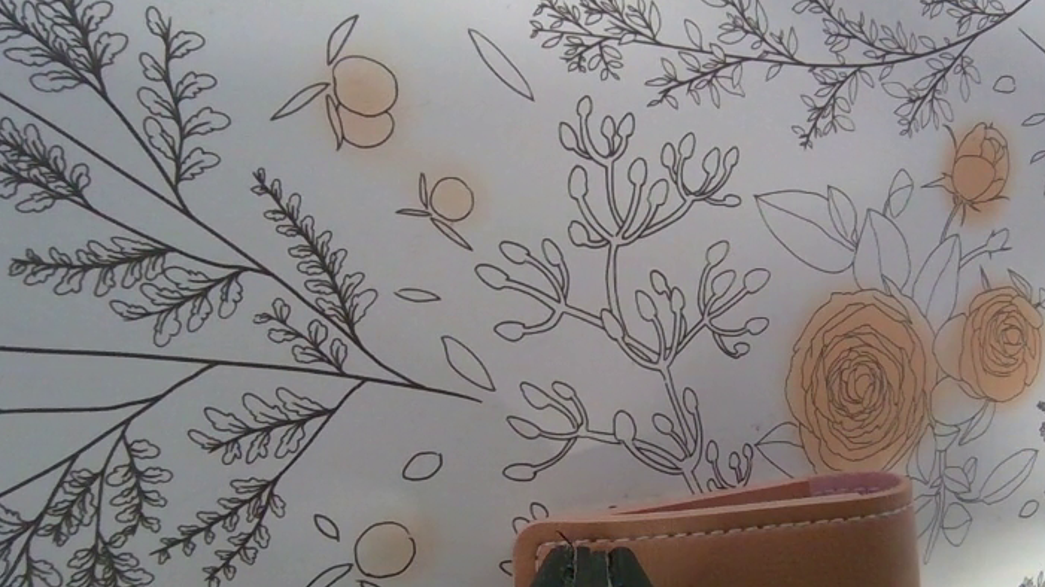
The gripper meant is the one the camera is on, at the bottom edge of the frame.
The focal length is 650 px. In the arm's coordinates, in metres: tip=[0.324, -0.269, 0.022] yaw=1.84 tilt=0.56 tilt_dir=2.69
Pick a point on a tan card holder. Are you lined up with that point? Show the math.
Tan card holder: pixel (781, 568)
Going straight down, the gripper lands at: (560, 552)
Gap right in the picture ≈ 0.032 m
Gap up in the picture ≈ -0.001 m
Picture right, in the arm's axes = (cos(yaw), sin(yaw)) = (cos(1.84), sin(1.84)) = (-0.266, 0.964)
Picture up, in the arm's axes = (-sin(yaw), cos(yaw)) = (-0.964, -0.266)
Move = gap right × picture right + gap up × picture up = 0.032 × (-0.266, 0.964) + (-0.001) × (-0.964, -0.266) = (-0.008, 0.031) m
Target = tip + move = (0.324, -0.269) + (-0.008, 0.031) = (0.316, -0.238) m
Length of the move = √((-0.008)² + 0.031²) = 0.032 m
Lined up (within 0.02 m)? 0.032 ≥ 0.02, so no
